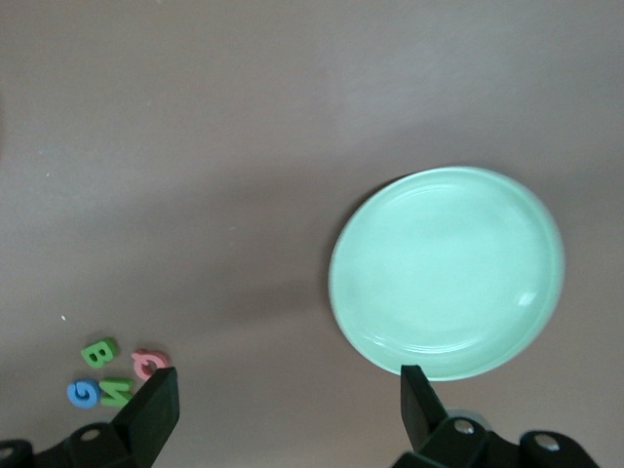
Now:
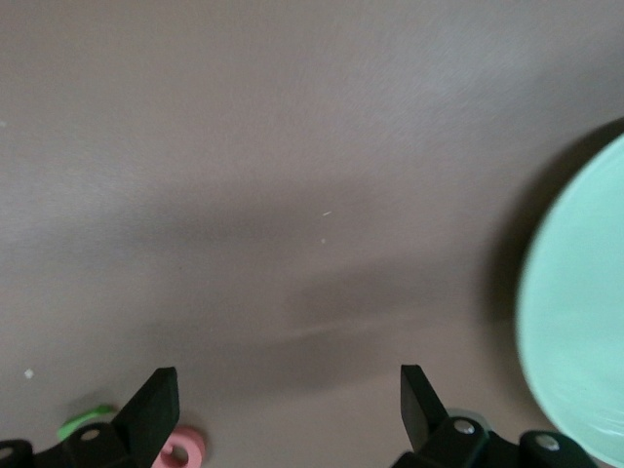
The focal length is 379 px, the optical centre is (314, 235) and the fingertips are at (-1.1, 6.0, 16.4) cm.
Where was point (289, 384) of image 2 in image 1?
[216, 325]
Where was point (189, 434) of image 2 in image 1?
[157, 355]
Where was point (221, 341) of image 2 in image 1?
[176, 298]
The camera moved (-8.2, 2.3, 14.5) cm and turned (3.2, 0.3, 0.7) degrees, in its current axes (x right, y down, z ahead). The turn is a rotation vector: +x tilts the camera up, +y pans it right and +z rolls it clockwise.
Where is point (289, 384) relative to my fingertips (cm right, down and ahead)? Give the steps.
Same point in image 1: (216, 325)
Lens distortion: small
Corrected for the turn = (216, 325) rotated by (-3.2, -0.3, -0.7) degrees = (214, 349)
Disparity in x = 214 - 289 = -75 px
Pixels from centre = 214 - 314 = -100 px
Depth = (focal length * move right - pixels from centre * move ahead) / disparity = (379 * (-8.2) - (-100) * 14.5) / (-75) = (-3107.8 - (-1450)) / (-75) = -1657.8 / (-75) = 22.1 cm
Right of the camera = (x - centre x) * depth / focal length = (289 - 314) * 22.1 / 379 = -1.5 cm
Down from the camera = (y - centre y) * depth / focal length = (384 - 235) * 22.1 / 379 = 8.7 cm
Offset = (right, down, depth) - fingertips = (-1.5, 8.7, 22.1) - (-1.1, 6.0, 16.4) = (-0.4, 2.7, 5.7) cm
Between the fingers? no
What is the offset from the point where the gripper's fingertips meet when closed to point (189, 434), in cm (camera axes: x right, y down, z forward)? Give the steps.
Same point in image 1: (157, 355)
Lens distortion: small
Corrected for the turn = (157, 355) rotated by (-3.2, -0.3, -0.7) degrees = (153, 381)
Disparity in y = 381 - 434 = -53 px
Pixels from centre = 381 - 235 = 146 px
Depth = (focal length * move down - pixels from centre * move ahead) / disparity = (379 * 2.3 - 146 * 14.5) / (-53) = (871.7 - 2117) / (-53) = -1245.3 / (-53) = 23.5 cm
Right of the camera ~ -7.9 cm
Down from the camera ~ 12.4 cm
Offset = (right, down, depth) - fingertips = (-7.9, 12.4, 23.5) - (-1.1, 6.0, 16.4) = (-6.8, 6.4, 7.1) cm
Between the fingers? no
